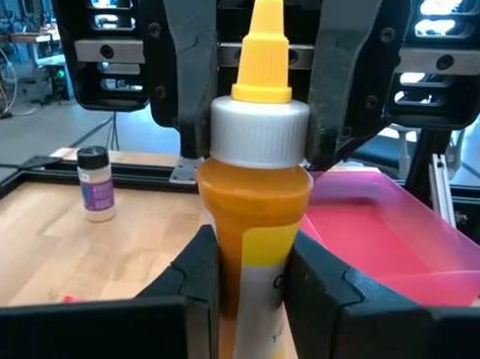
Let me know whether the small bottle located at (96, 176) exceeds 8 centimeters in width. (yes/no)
no
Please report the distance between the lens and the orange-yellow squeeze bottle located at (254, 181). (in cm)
7.8 centimeters
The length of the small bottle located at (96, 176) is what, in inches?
4.5 inches
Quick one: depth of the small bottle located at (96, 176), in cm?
48.0 centimeters
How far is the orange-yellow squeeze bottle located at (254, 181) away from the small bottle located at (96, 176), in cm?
44.4 centimeters
